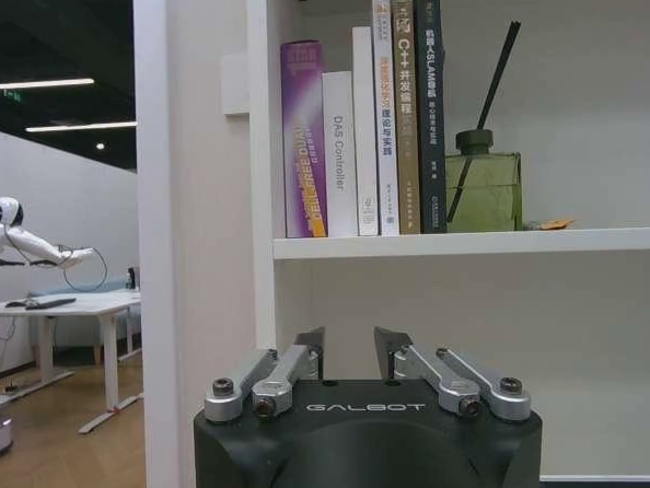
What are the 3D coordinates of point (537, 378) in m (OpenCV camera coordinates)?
(0.294, 0.185, 0.588)

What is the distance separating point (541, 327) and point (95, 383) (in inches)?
145.93

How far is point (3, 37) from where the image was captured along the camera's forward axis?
5.26 metres

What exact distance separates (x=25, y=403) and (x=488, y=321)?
3561 millimetres

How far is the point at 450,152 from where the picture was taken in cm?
59.6

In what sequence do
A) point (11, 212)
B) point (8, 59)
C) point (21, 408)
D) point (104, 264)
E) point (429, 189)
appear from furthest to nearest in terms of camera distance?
point (8, 59)
point (104, 264)
point (21, 408)
point (11, 212)
point (429, 189)

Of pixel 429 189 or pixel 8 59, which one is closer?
pixel 429 189

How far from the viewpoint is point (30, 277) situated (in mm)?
3808

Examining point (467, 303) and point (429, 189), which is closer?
point (429, 189)

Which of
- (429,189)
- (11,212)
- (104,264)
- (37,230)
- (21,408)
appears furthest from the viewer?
(104,264)

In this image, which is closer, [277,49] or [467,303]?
[277,49]

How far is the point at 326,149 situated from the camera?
0.44 meters

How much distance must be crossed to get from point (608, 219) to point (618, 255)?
2.01 inches

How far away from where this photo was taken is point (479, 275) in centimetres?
59.6

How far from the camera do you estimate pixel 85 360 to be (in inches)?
160.96

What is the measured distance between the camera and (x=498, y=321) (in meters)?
0.59

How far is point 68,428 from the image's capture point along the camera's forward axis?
2.62 metres

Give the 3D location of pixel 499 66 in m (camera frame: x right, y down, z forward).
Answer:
(0.202, -0.207, 0.494)

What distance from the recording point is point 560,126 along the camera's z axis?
584 mm

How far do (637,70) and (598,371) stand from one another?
0.41 meters

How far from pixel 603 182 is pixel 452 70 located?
25.8 cm

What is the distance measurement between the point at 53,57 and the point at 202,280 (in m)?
6.50

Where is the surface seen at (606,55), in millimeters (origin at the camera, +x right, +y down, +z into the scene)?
(384, -258, 577)
